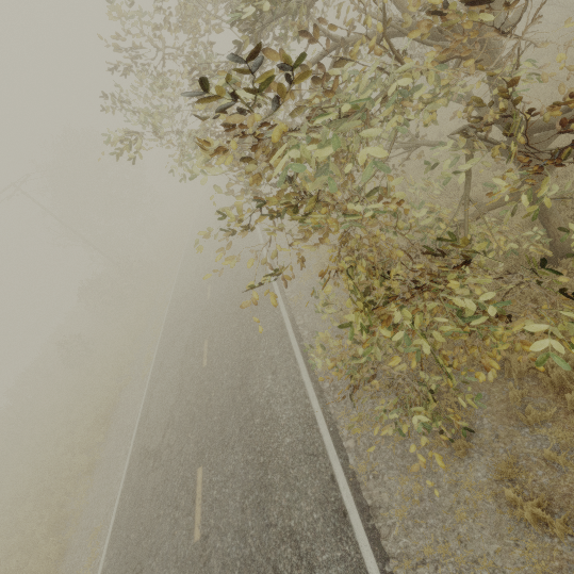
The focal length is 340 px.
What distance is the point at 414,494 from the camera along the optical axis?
5.85 metres

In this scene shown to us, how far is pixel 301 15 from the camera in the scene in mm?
4447

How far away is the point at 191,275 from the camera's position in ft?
71.6

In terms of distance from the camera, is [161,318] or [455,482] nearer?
[455,482]

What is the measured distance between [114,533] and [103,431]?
585cm

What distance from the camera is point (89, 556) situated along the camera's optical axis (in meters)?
9.59

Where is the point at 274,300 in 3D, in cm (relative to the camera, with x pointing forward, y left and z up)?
(391, 16, -16)

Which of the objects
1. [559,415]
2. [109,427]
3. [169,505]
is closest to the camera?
[559,415]

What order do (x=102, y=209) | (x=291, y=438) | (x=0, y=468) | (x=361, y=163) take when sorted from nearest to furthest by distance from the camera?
(x=361, y=163) → (x=291, y=438) → (x=0, y=468) → (x=102, y=209)

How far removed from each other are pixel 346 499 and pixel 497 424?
2.93 m

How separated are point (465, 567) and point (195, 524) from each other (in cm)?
566

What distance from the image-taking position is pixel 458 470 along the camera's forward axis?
18.8 feet

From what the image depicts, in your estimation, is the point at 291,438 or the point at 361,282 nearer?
the point at 361,282

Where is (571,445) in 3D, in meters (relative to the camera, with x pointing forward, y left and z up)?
(5.15, -4.10, -2.29)

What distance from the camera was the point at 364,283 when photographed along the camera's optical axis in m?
3.75

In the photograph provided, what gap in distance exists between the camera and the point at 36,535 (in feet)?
38.2

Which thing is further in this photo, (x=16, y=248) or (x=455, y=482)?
(x=16, y=248)
